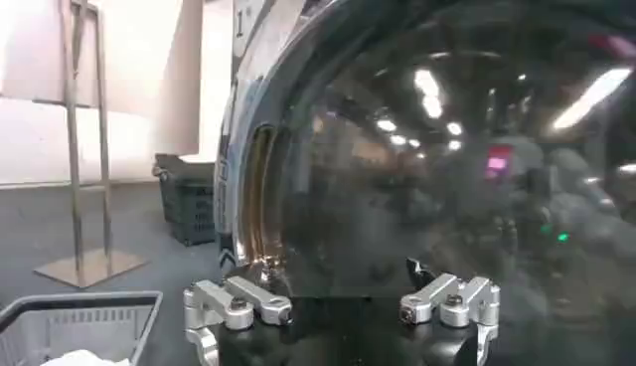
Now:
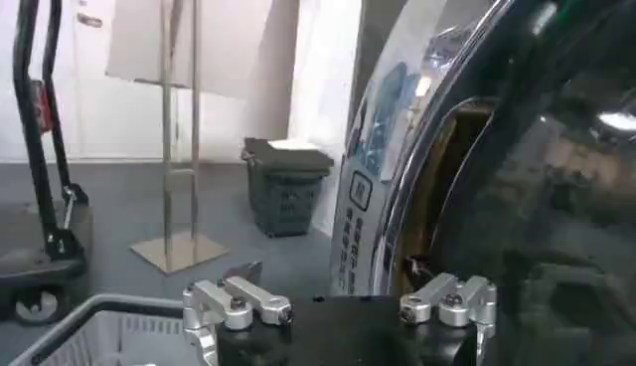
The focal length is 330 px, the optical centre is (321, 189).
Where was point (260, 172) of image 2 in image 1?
[173, 185]
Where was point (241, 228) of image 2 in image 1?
[158, 241]
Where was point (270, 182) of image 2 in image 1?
[184, 194]
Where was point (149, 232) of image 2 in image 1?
[56, 254]
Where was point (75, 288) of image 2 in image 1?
out of view
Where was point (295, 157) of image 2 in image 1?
[206, 170]
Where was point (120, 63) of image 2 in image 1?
[17, 84]
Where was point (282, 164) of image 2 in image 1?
[194, 176]
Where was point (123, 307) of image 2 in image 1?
[51, 306]
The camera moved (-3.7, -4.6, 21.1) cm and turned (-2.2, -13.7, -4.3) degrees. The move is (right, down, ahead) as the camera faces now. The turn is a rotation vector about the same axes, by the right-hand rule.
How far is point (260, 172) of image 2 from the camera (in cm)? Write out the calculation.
Match in image 1: (173, 185)
Lens distortion: small
Corrected for the turn = (173, 185) rotated by (2.2, 13.7, 4.3) degrees = (261, 166)
Parallax in y = 166 - 172 = -6 px, too small to triangulate
Depth: about 162.8 cm
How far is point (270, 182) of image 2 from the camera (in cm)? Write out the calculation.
Match in image 1: (184, 194)
Lens distortion: small
Corrected for the turn = (184, 194) rotated by (2.2, 13.7, 4.3) degrees = (270, 175)
Parallax in y = 175 - 182 = -7 px, too small to triangulate
Depth: about 163.1 cm
